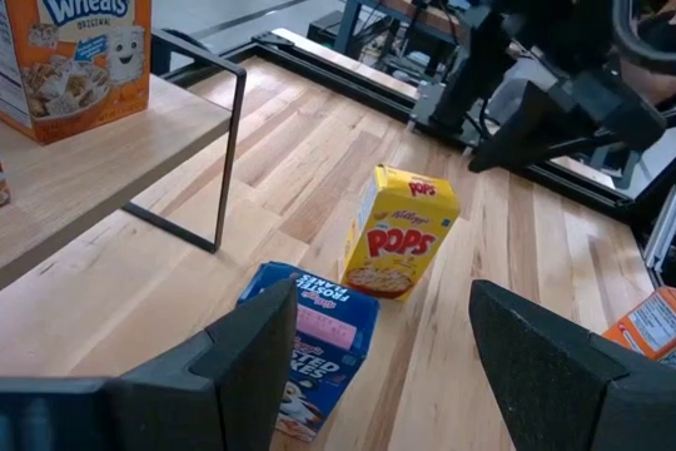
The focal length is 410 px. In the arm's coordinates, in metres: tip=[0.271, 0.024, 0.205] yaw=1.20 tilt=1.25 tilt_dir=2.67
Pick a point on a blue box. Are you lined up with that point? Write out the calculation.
Blue box: pixel (312, 338)
Where the gripper would land, going straight down: below the picture
Offset right in the picture ≈ -0.003 m
Offset up in the picture ≈ 0.054 m
Picture right, in the arm's axes = (cos(yaw), sin(yaw)) = (cos(1.20), sin(1.20)) = (0.362, 0.932)
Picture up, in the arm's axes = (-sin(yaw), cos(yaw)) = (-0.932, 0.362)
Move = offset right × picture right + offset up × picture up = -0.003 × (0.362, 0.932) + 0.054 × (-0.932, 0.362) = (-0.051, 0.017) m
Target = tip + move = (0.271, 0.024) + (-0.051, 0.017) = (0.220, 0.041) m
Distance to move = √((-0.051)² + 0.017²) = 0.054 m
Lined up (within 0.02 m)? 0.054 ≥ 0.02, so no
